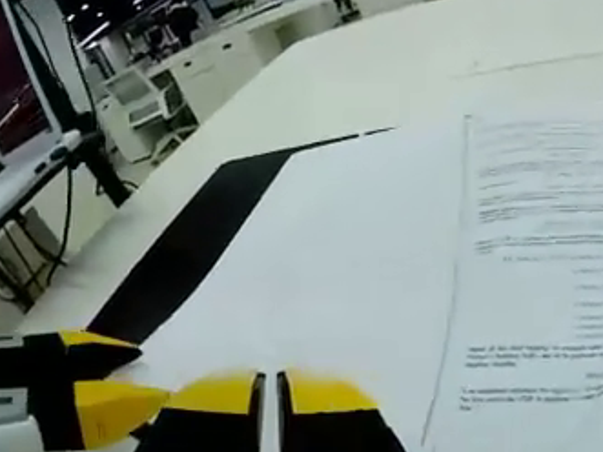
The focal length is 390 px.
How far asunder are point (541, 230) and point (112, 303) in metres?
0.335

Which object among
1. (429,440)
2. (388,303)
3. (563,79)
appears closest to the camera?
(429,440)

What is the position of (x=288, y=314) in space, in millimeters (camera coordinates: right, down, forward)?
(-7, 51, 218)

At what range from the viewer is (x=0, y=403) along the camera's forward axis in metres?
0.108

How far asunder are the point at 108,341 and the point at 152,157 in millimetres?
3306

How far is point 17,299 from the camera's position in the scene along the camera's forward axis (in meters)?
1.301

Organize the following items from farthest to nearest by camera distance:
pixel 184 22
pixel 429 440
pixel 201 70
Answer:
pixel 184 22, pixel 201 70, pixel 429 440

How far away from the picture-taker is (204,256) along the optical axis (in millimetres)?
313

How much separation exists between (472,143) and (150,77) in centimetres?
321.3

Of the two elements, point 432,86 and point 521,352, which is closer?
point 521,352

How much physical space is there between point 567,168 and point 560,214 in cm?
4.5

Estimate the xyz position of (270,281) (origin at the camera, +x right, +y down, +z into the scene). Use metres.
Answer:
(-0.020, 0.036, 0.249)

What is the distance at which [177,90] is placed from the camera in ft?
9.780

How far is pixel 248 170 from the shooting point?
41.8cm

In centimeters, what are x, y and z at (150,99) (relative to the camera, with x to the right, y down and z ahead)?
(-124.7, -105.7, 290.9)

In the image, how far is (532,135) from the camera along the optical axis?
242 millimetres

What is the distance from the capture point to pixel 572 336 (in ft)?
0.421

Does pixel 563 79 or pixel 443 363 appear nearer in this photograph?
pixel 443 363

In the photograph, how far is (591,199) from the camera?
0.175 meters

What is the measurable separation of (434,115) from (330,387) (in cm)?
31.1

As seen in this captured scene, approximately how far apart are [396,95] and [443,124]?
0.427 feet

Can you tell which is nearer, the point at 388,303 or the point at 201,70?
the point at 388,303

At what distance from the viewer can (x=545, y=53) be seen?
14.05 inches
